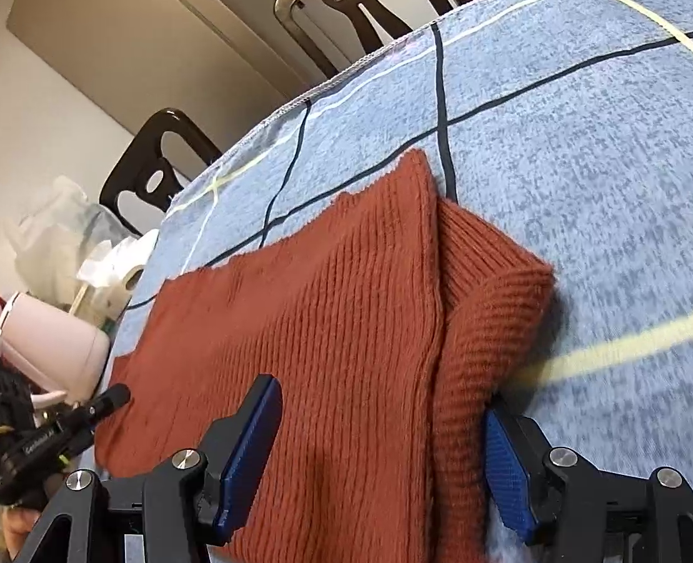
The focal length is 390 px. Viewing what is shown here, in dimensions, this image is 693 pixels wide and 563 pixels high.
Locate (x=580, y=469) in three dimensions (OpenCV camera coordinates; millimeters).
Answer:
(51, 41, 65)

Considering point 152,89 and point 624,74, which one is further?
point 152,89

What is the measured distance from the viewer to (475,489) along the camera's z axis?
9.2 centimetres

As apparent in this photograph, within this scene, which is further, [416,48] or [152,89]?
[152,89]

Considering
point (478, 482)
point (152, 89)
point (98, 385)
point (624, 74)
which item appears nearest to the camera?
point (478, 482)

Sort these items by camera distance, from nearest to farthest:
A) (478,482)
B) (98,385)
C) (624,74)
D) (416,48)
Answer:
(478,482) < (624,74) < (416,48) < (98,385)

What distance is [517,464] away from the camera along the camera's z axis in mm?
73

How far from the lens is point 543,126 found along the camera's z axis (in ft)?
0.513

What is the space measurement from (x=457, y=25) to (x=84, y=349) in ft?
2.208

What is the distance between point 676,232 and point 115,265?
2.498 feet

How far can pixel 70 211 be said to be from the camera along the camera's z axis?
79.1 cm

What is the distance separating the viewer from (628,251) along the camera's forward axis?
0.101 m

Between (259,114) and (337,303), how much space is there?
3.480 feet

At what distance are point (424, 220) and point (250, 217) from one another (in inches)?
9.11

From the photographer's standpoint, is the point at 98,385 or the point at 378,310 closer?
the point at 378,310

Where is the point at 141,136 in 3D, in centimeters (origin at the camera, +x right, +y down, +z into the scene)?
(-48.6, -34.0, 77.0)

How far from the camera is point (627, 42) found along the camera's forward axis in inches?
5.61

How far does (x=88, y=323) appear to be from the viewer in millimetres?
556

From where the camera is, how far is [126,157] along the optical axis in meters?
0.803

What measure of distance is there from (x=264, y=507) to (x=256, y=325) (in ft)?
0.324

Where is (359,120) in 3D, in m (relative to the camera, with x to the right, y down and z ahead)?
(0.010, -0.132, 0.297)

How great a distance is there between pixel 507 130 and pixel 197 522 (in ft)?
0.654

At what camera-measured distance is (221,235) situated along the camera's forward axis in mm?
376
